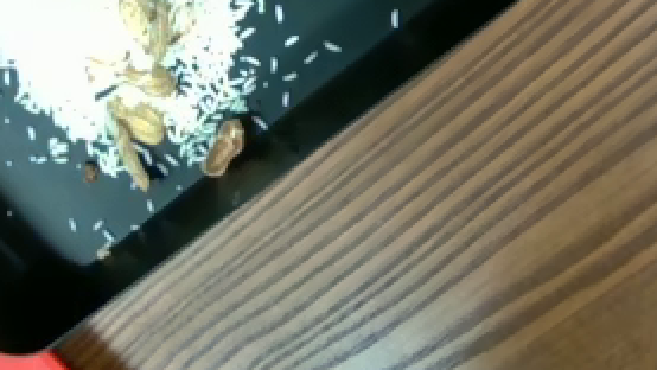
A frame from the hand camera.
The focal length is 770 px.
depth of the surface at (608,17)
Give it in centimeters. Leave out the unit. 27.6
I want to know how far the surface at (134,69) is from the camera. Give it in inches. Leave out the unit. 11.4
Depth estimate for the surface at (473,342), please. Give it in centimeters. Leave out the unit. 33.8
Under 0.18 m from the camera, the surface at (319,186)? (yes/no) No
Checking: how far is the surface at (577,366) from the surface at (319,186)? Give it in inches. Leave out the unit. 5.3
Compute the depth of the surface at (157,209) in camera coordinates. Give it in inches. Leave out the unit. 12.7
